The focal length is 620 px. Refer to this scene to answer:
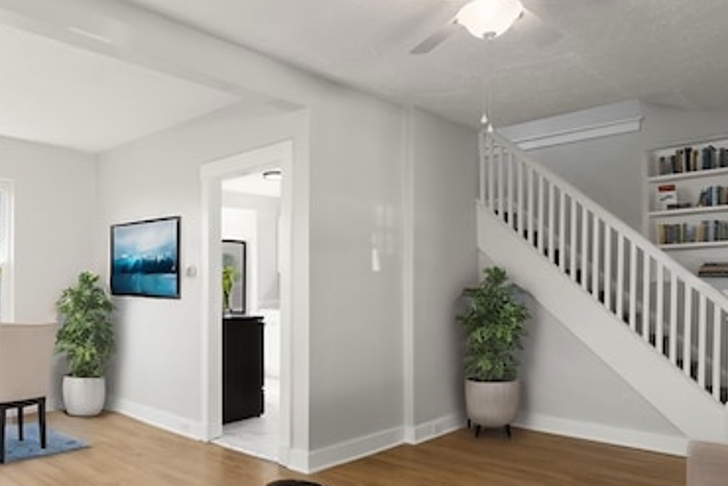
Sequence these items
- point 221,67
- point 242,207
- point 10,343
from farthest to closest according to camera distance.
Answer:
point 242,207 > point 10,343 > point 221,67

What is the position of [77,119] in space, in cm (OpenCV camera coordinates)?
(-231, -99, 480)

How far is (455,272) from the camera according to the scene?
17.3 feet

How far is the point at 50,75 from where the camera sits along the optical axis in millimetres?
3824

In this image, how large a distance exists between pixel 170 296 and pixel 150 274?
34 cm

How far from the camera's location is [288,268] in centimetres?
413

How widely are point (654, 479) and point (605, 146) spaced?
313 centimetres

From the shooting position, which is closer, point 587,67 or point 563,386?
point 587,67

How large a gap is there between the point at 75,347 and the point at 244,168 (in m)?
2.37

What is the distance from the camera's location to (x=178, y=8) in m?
2.97

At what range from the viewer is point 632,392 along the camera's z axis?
471cm

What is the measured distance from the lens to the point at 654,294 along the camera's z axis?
5.35 metres

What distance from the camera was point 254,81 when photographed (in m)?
3.57

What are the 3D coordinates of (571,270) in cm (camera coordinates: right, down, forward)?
(164, 23, 512)

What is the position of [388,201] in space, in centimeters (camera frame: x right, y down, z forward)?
(17, -30, 470)

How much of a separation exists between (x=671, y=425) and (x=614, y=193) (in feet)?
7.23

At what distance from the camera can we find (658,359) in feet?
15.1

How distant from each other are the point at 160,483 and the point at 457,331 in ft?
8.89

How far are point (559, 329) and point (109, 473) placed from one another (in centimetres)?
354

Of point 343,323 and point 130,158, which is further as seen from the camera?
point 130,158

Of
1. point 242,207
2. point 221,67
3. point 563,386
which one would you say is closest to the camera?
point 221,67

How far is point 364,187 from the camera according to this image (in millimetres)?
4477

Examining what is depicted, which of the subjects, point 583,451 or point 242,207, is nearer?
point 583,451
